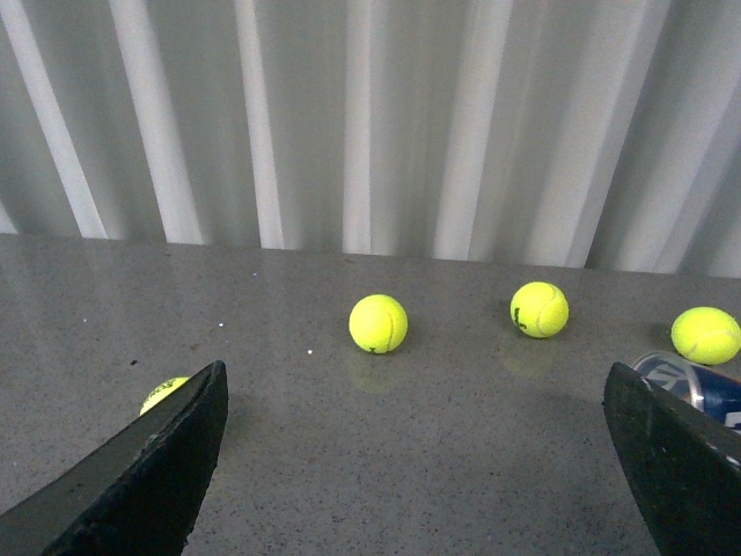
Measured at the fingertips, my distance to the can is 32.6 cm.
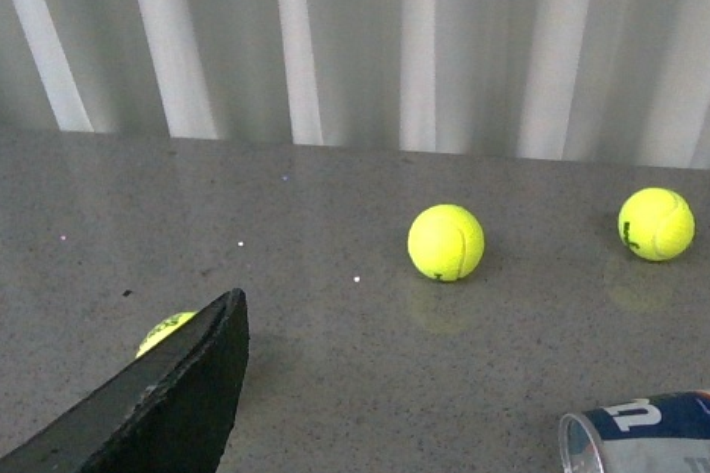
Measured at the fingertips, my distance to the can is 26.2 cm.
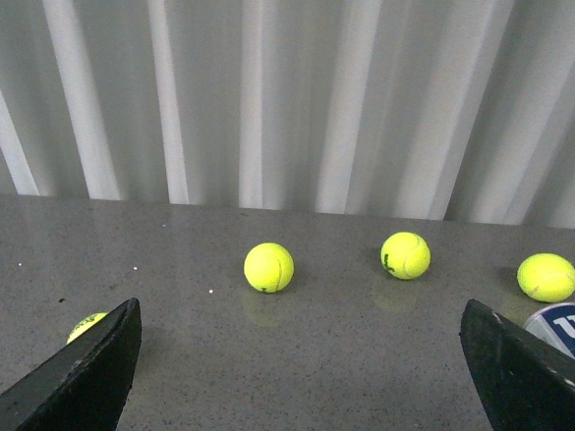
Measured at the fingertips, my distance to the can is 33.1 cm.
